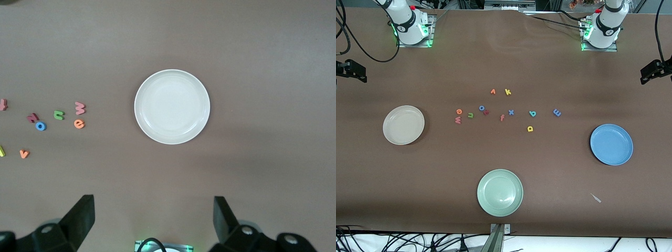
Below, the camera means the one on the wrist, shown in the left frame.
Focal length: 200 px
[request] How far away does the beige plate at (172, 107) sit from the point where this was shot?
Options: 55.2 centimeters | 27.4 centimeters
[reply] 55.2 centimeters
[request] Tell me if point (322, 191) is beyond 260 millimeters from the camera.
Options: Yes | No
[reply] Yes
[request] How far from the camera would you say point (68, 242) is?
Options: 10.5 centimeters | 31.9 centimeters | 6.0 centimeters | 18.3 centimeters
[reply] 10.5 centimeters
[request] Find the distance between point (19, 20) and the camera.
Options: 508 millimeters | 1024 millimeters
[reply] 508 millimeters
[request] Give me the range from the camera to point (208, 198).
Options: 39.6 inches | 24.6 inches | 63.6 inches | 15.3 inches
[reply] 24.6 inches
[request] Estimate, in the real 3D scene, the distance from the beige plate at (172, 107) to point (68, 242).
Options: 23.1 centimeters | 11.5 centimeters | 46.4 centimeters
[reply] 46.4 centimeters
